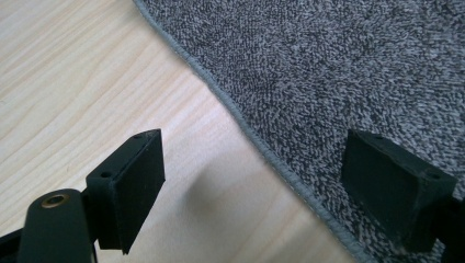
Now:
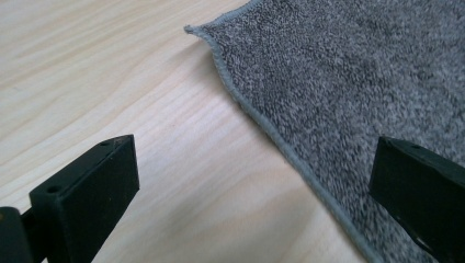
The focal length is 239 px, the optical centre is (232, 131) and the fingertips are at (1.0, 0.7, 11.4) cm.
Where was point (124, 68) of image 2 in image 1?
[90, 66]
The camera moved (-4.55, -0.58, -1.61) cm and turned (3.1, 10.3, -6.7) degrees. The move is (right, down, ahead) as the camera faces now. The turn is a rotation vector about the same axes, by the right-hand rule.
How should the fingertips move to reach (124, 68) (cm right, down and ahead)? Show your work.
In image 1: (90, 66)
Lens distortion: small
Corrected for the turn = (90, 66) rotated by (-3.1, -10.3, 6.7) degrees = (37, 51)
Parallax in x = 37 − 124 = -87 px
Pixels from centre = 37 − 232 = -195 px
Depth = (focal length × move right − pixels from centre × move ahead) ÷ parallax = (239 × (-4.55) − (-195) × (-1.61)) ÷ (-87) = (-1087.45 − 313.95) ÷ (-87) = -1401.4 ÷ (-87) = 16.1 cm
Right of the camera = (x − centre x) × depth ÷ focal length = (124 − 232) × 16.1 ÷ 239 = -7.3 cm
Down from the camera = (y − centre y) × depth ÷ focal length = (68 − 131) × 16.1 ÷ 239 = -4.2 cm
From the fingertips = (right, down, depth) − fingertips = (-7.3, -4.2, 16.1) − (1.0, 0.7, 11.4) = (-8.3, -4.9, 4.7) cm
Between the fingers? no
